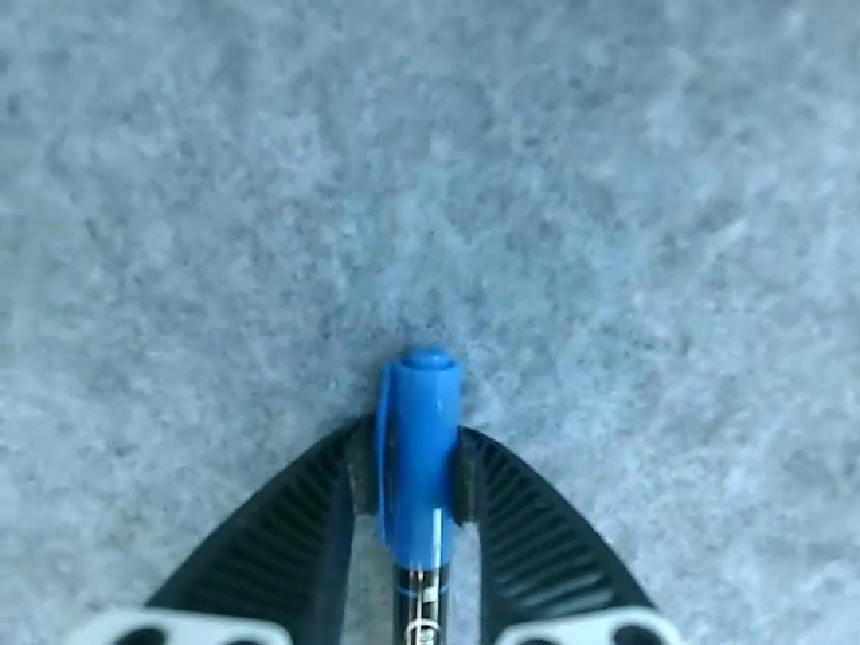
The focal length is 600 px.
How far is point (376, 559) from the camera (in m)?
0.13
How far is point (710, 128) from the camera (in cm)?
10.7
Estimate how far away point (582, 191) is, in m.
0.11
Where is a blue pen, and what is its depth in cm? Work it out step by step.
Location: (419, 393)
Edges: (379, 495), (451, 498)
Span in pixels = √((451 - 379)² + (498 - 495)²) = 72 px
Actual span ≈ 1.4 cm
Distance = focal length × actual span / span in pixels = 600 × 1.4 / 72 = 11.7 cm
